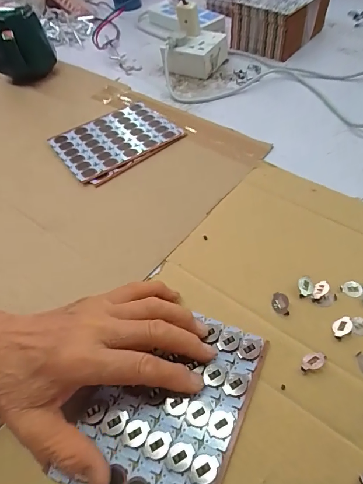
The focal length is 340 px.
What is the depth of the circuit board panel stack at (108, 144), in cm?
46.5
